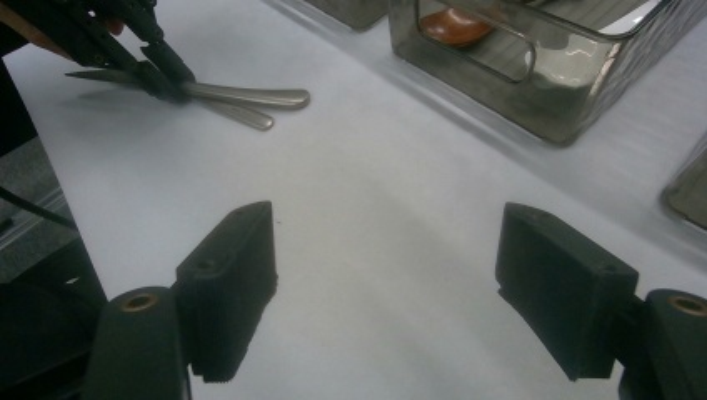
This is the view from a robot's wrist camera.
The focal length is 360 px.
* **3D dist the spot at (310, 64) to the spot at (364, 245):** 16.9 cm
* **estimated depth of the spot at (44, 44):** 22.6 cm
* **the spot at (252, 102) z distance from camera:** 28.0 cm
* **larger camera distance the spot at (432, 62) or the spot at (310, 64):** the spot at (310, 64)
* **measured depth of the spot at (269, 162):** 25.1 cm
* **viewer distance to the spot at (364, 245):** 20.8 cm
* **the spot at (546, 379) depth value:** 16.0 cm
